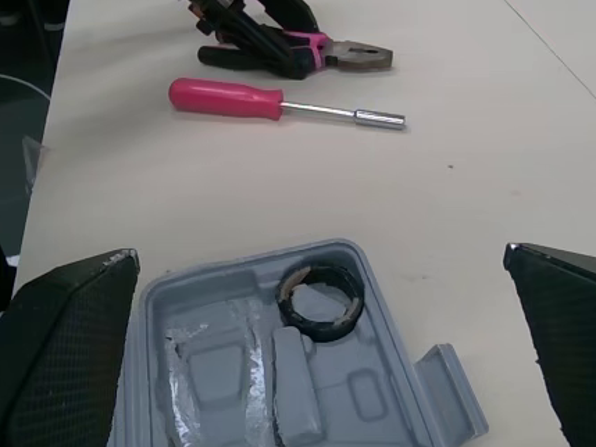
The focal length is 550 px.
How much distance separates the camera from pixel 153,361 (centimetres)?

Around 29.0 centimetres

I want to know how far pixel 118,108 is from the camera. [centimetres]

Around 44.8 centimetres

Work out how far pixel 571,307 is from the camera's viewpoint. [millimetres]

Around 84 millimetres

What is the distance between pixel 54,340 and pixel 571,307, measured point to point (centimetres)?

Around 7.3 centimetres

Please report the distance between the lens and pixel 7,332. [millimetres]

Around 65 millimetres

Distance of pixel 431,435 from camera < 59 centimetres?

Yes

